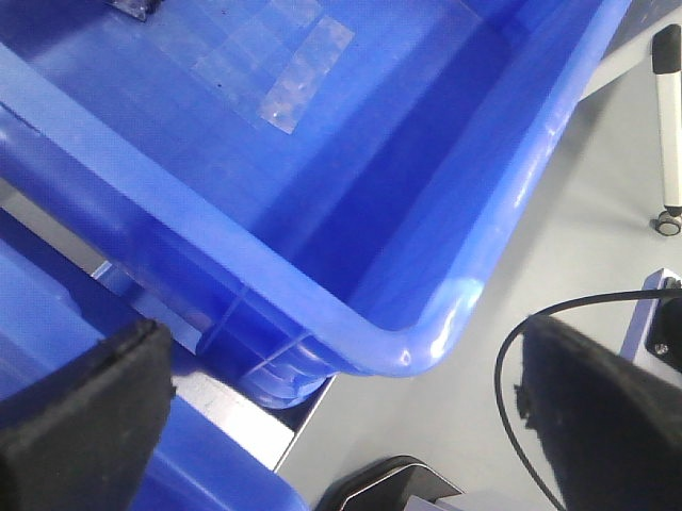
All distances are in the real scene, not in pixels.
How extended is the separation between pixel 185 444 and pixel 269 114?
0.297 meters

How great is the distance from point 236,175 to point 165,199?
0.661ft

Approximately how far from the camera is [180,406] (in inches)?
5.93

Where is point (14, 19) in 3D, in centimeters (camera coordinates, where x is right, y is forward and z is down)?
(-22.7, 36.5, -14.7)

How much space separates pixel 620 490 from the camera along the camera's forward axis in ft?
0.246

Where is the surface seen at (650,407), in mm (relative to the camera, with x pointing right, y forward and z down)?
(41, 70, 23)

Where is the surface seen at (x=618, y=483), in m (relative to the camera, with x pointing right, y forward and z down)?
(0.040, 0.076, 0.036)

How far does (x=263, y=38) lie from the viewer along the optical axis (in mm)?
433

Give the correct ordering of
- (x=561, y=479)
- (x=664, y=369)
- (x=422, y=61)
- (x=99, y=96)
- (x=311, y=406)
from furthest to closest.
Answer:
1. (x=422, y=61)
2. (x=664, y=369)
3. (x=99, y=96)
4. (x=311, y=406)
5. (x=561, y=479)

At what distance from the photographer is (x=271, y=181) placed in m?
0.378

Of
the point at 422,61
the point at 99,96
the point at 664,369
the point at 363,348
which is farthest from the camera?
the point at 422,61

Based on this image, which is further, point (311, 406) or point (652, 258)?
point (652, 258)

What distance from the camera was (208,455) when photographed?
0.147 meters

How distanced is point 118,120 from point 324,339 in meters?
0.265

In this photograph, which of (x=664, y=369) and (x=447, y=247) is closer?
(x=447, y=247)

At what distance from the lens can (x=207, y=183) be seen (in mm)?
361

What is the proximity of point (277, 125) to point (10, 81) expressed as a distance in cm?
23.6

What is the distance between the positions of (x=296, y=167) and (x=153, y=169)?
218mm

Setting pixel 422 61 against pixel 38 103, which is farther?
pixel 422 61

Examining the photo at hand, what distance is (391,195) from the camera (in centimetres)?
40.5

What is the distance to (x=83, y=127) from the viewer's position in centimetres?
17.6

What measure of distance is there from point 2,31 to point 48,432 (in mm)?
389

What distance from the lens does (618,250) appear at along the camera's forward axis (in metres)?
1.436
